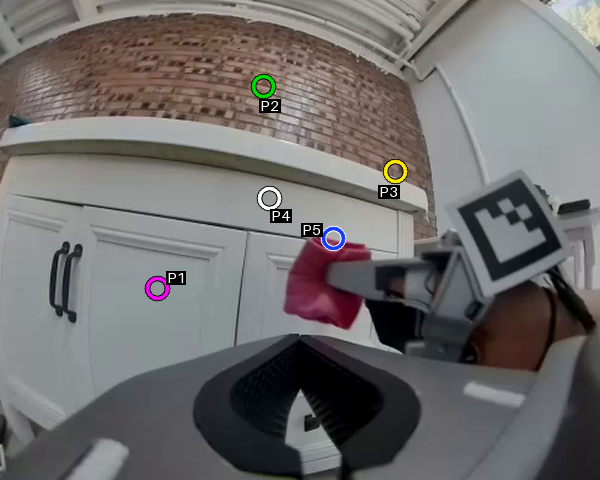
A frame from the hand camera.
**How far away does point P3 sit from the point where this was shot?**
Approximately 1054 millimeters.

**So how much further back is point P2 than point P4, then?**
Approximately 560 millimeters.

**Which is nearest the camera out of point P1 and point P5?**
Point P1 is the nearer one.

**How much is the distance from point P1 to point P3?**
About 1253 millimeters, straight-line.

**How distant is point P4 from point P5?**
They're about 125 millimeters apart.

